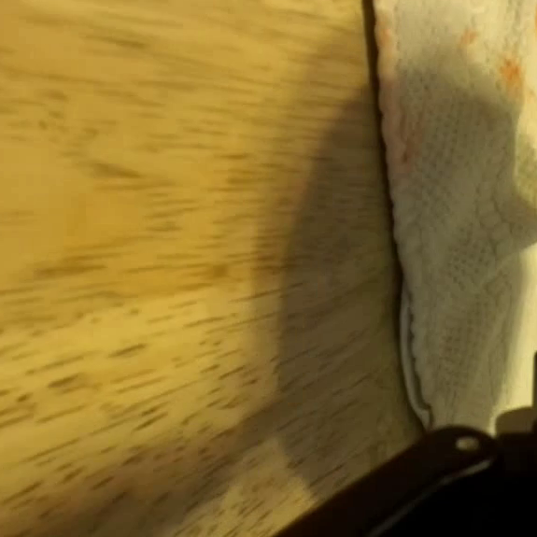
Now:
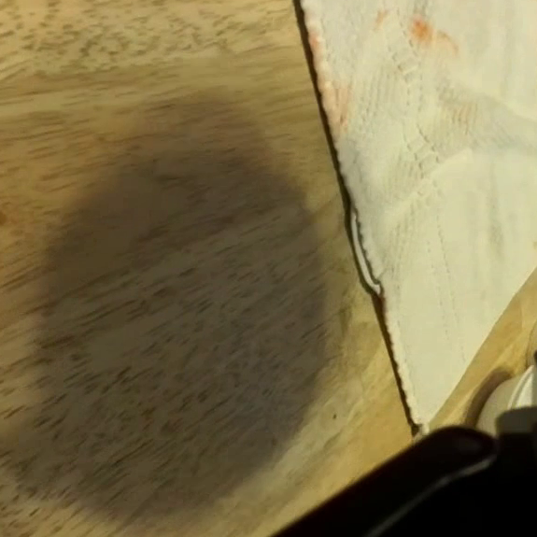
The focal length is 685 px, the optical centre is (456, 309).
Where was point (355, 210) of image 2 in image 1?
[408, 294]
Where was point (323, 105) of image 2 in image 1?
[382, 132]
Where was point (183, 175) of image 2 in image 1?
[148, 174]
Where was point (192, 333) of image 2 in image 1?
[119, 468]
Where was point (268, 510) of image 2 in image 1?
out of view
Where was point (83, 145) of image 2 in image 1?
out of view
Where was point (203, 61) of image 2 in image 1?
out of view
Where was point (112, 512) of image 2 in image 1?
out of view
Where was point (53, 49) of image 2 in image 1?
out of view
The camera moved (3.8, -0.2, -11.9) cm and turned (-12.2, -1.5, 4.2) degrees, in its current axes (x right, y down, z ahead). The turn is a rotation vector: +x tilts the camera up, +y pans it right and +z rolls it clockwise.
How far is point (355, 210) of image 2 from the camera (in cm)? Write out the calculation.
In image 1: (408, 294)
Lens distortion: small
With the camera's turn undone = (408, 294) rotated by (12.2, 1.5, -4.2) degrees = (419, 148)
Parallax in x = 419 - 355 = 64 px
Pixels from centre = 419 - 456 = -37 px
Depth = (focal length * move right - pixels from centre * move ahead) / parallax = (685 * 3.8 - (-37) * (-11.9)) / 64 = (2603 - 440.3) / 64 = 2162.7 / 64 = 33.8 cm
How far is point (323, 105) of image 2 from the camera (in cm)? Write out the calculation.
In image 1: (382, 132)
Lens distortion: small
With the camera's turn undone = (382, 132) rotated by (12.2, 1.5, -4.2) degrees = (375, -28)
Parallax in y = -28 - 105 = -133 px
Pixels from centre = -28 - 309 = -337 px
Depth = (focal length * move down - pixels from centre * move ahead) / parallax = (685 * (-0.2) - (-337) * (-11.9)) / (-133) = (-137 - 4010.3) / (-133) = -4147.3 / (-133) = 31.2 cm
